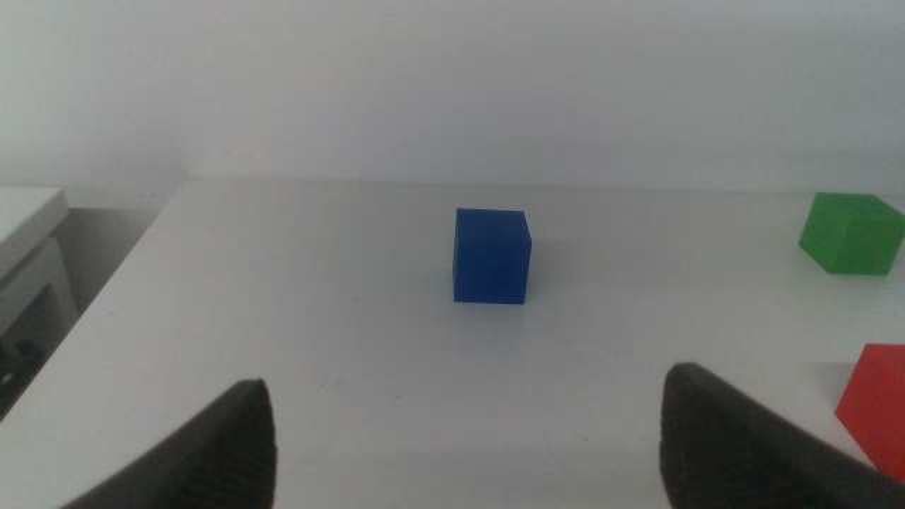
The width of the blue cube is 5.2 centimetres.
